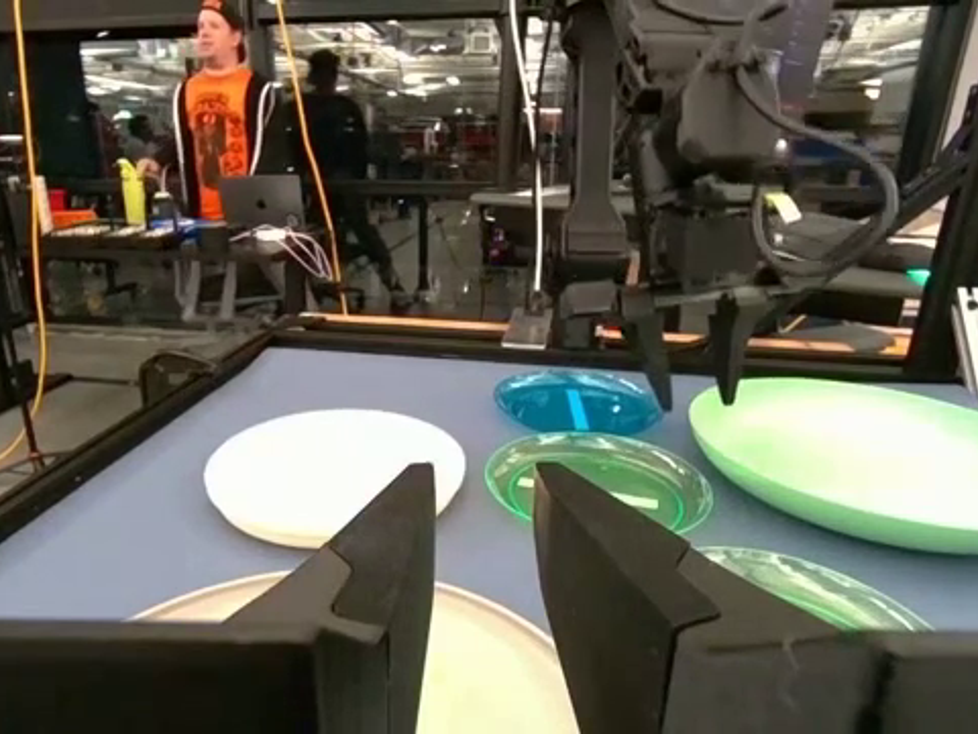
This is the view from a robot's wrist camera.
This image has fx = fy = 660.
Forward gap along the approach axis between gripper tips and the white plate seen at (298,472)? Tell me briefly. 34.3 cm or so.
Forward gap along the approach axis between gripper tips and the small translucent green plate seen at (628,467)? Tell me briefly. 35.2 cm or so.
Could you work out how far sideways the hand must move to line up with the white plate seen at (298,472)? Answer in a sentence. That's 10.2 cm left.
Which way is the small translucent green plate seen at (628,467) from the gripper, left or right? Answer in a sentence. It's right for the small translucent green plate seen at (628,467).
